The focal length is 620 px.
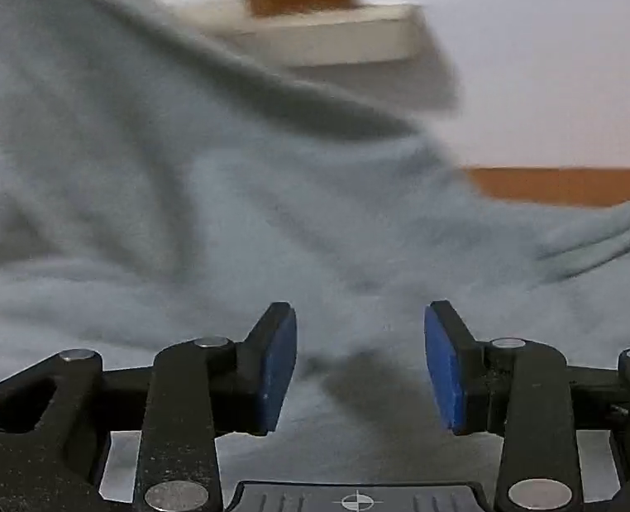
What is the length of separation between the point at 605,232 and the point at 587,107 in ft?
0.37

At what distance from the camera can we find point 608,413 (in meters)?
0.08

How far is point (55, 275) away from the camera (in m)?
0.31

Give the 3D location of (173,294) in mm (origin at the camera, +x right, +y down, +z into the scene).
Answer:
(-66, 19, 284)

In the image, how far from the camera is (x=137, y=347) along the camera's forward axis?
0.851ft

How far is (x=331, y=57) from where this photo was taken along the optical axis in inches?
13.62

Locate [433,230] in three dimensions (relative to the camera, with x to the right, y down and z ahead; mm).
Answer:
(54, -11, 282)

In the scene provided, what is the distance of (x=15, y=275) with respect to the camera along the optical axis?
317 millimetres

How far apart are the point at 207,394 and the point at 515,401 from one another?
0.138 ft

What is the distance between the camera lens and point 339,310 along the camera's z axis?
0.26 metres

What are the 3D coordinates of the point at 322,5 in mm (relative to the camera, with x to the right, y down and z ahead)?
(3, -151, 354)

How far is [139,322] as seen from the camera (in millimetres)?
272

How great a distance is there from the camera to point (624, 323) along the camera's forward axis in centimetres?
22.9

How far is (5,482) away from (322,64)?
1.134 ft

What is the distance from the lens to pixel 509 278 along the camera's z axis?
26.4cm
